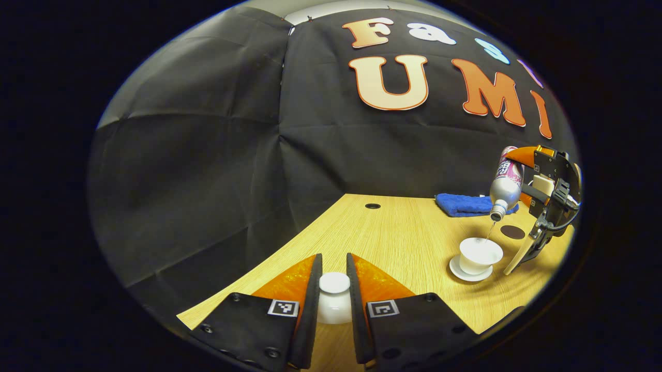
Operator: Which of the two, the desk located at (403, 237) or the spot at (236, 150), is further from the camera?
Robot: The spot at (236, 150).
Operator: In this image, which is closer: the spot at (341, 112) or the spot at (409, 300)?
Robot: The spot at (409, 300).
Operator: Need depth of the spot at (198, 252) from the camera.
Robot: 30.4 cm.
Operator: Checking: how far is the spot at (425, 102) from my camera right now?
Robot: 47.1 cm.
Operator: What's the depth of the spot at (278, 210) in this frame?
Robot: 66.7 cm.
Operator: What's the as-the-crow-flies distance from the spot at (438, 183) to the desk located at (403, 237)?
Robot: 37.1 cm.
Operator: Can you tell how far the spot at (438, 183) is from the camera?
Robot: 57.4 cm.
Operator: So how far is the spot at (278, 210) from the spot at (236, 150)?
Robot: 33.9 cm.
